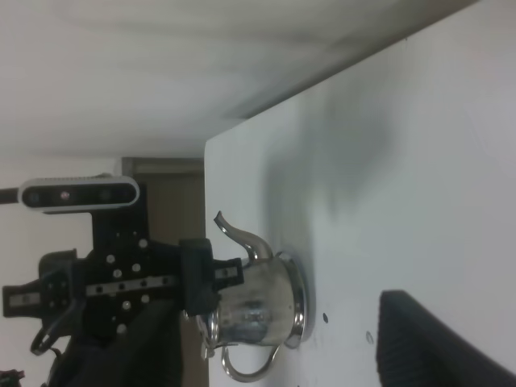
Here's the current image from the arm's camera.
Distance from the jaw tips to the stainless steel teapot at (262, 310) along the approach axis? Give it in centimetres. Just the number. 25.3
